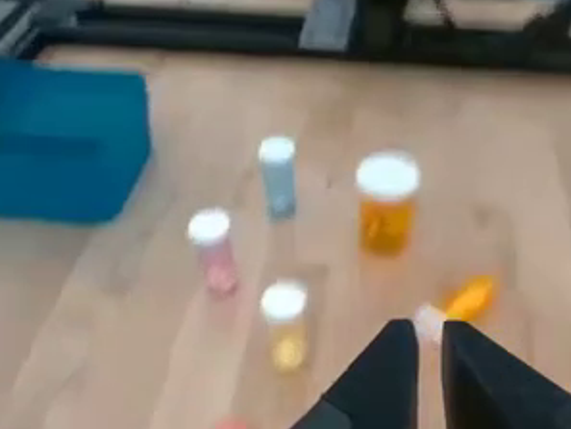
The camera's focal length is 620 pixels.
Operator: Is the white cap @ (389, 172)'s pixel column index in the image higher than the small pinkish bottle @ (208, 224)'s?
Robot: Yes
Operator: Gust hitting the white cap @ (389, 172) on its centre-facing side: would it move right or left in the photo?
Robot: Right
